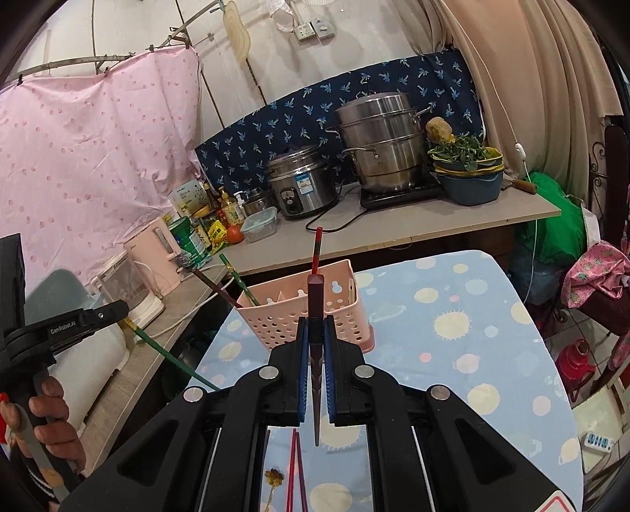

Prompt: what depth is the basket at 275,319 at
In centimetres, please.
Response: ~35.4 cm

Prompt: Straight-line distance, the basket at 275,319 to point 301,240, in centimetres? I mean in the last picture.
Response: ~45.4 cm

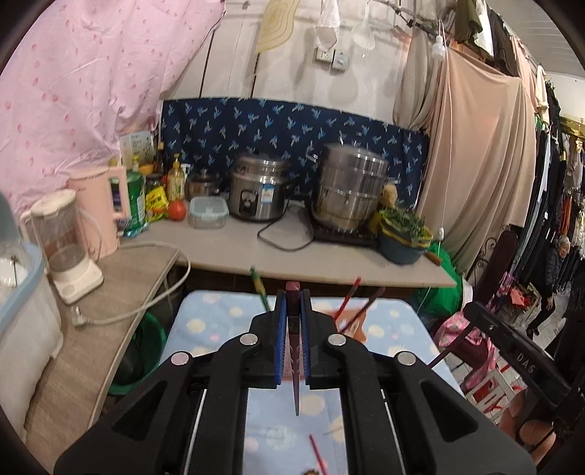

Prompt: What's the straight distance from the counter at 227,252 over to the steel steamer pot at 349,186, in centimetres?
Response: ~47.8 cm

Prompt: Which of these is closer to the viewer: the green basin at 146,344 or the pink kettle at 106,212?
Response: the pink kettle

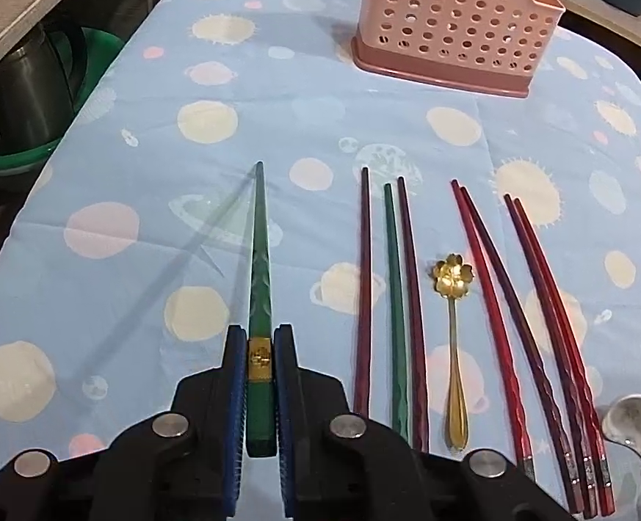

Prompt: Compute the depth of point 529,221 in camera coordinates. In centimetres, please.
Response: ~31.3 cm

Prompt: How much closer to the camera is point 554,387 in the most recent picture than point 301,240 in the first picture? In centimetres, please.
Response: 52.9 cm

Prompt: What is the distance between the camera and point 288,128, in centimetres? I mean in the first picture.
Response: ~101.0 cm

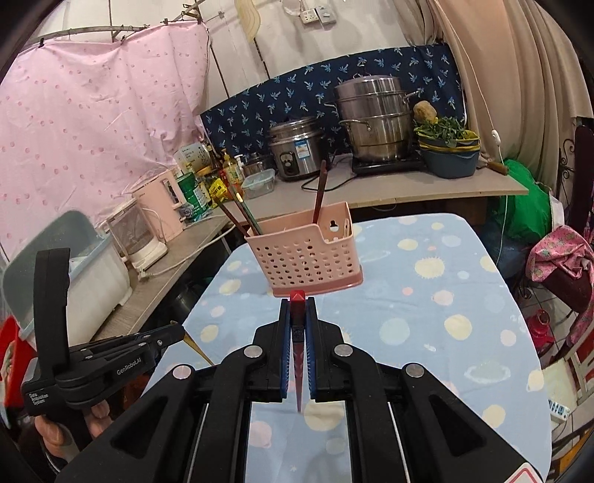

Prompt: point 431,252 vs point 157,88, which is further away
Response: point 157,88

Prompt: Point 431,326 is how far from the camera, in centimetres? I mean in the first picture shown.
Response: ~36.8 cm

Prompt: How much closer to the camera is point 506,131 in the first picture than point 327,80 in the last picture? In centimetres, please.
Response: 24.1 cm

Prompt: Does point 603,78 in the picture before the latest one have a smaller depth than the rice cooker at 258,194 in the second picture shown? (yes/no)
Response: yes

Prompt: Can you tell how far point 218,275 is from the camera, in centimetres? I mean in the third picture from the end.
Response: ~72.7 cm

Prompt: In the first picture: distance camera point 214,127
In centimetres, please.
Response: ~115.3 cm

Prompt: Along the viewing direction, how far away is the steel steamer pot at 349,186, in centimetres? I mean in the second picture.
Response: ~77.3 cm

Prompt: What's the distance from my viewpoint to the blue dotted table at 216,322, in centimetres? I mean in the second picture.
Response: ~48.8 cm

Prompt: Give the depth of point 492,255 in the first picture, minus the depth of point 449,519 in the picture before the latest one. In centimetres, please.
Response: 59.4 cm

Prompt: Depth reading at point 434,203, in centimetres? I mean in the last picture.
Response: ~59.6 cm

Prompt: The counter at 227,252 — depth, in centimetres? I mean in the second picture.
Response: ~69.3 cm

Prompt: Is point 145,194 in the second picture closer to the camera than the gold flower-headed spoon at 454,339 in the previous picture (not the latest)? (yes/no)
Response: no

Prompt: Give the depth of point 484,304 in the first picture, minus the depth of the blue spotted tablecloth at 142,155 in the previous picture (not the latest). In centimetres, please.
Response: 6.1 cm

